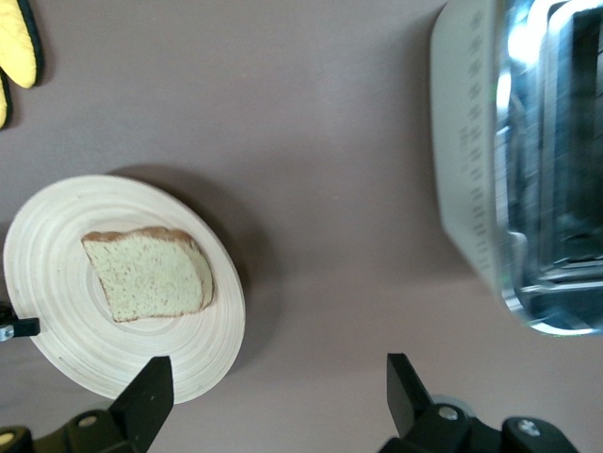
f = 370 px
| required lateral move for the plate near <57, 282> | left |
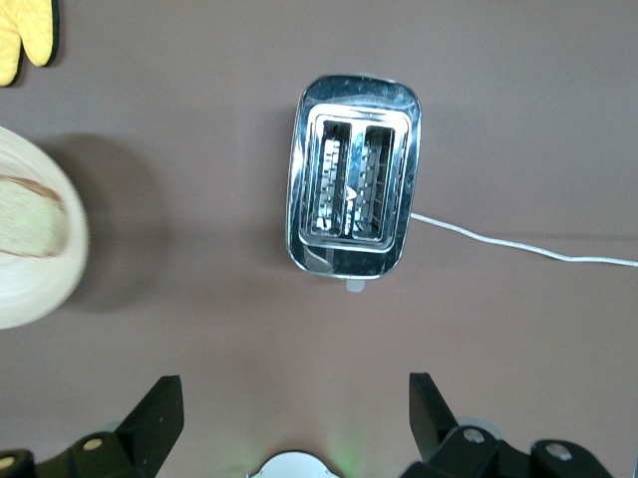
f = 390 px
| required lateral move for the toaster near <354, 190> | right |
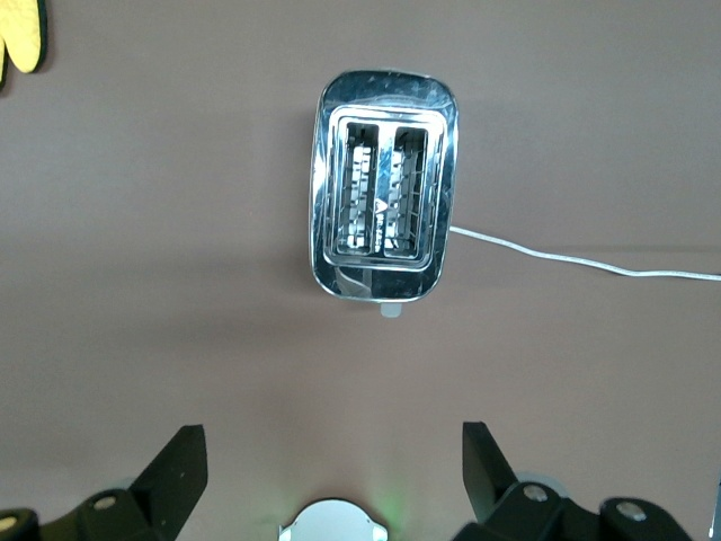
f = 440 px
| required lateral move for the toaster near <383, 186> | right |
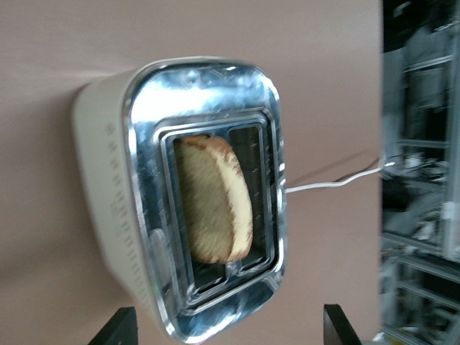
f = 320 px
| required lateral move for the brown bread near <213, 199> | left |
